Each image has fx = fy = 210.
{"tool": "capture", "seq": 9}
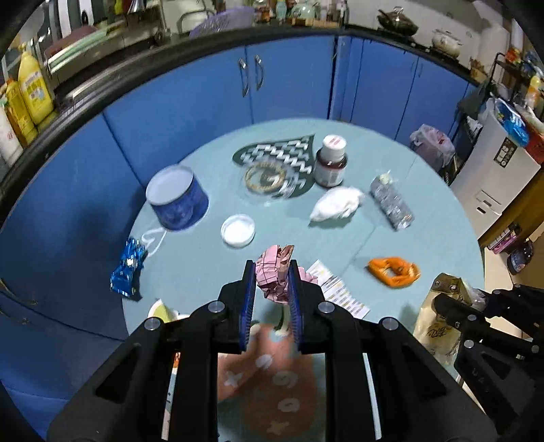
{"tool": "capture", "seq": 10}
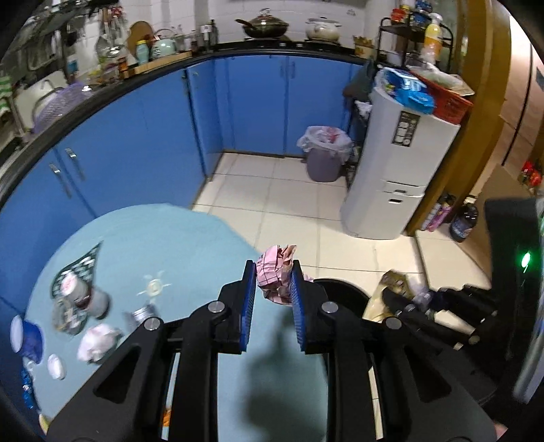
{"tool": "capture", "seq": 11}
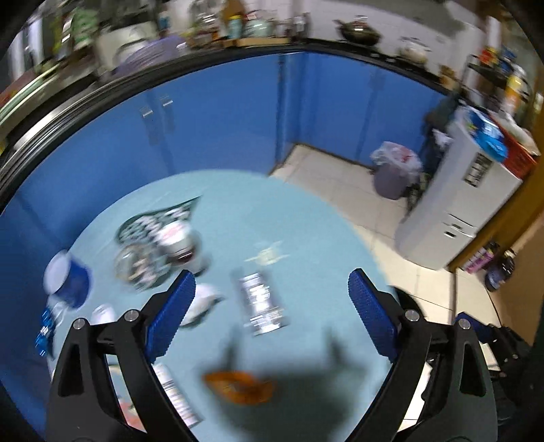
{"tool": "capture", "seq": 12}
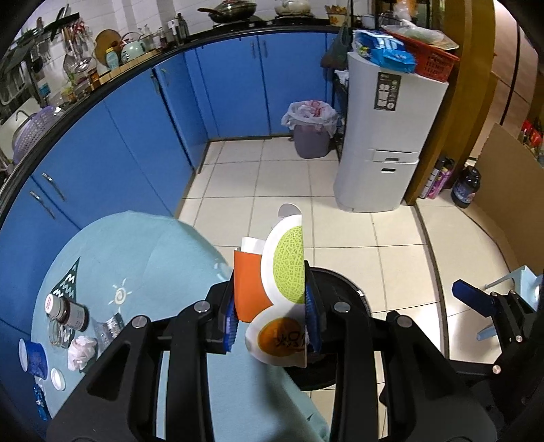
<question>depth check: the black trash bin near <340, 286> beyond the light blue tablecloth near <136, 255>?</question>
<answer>yes</answer>
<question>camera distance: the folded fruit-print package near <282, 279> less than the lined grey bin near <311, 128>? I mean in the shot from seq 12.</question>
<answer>yes</answer>
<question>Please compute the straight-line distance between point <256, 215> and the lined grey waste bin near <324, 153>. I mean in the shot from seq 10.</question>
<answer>~53.4 centimeters</answer>
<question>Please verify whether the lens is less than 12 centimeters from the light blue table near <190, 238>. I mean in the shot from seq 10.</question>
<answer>no</answer>
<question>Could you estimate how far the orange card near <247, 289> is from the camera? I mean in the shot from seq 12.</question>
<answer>~8.4 centimeters</answer>
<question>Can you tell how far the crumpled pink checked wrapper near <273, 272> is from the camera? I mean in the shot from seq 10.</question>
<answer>~10.9 centimeters</answer>
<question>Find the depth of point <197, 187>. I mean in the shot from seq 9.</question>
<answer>~25.8 centimeters</answer>
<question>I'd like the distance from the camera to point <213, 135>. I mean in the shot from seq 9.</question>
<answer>~48.2 centimeters</answer>
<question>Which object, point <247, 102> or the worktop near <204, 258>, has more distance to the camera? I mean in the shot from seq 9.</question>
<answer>point <247, 102></answer>
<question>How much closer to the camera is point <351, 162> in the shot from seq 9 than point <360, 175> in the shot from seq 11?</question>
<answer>103.7 centimeters</answer>
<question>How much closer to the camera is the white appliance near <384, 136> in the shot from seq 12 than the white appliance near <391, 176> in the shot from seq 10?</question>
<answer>9.9 centimeters</answer>
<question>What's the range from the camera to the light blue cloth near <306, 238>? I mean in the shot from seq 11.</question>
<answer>~28.8 centimeters</answer>
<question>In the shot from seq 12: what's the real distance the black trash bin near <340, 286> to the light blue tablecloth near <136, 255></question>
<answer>~34.6 centimeters</answer>
